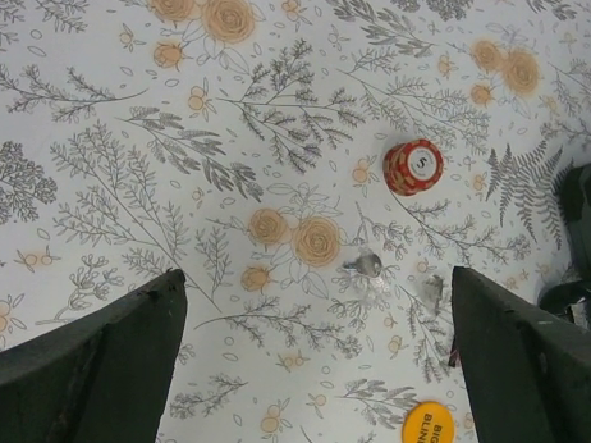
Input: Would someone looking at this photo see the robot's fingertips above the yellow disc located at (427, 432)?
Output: yes
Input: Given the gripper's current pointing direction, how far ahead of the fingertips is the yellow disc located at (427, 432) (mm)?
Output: 51 millimeters
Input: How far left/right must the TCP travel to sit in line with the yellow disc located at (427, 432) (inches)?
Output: 3.5 inches right
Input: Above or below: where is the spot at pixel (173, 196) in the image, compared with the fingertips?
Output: above
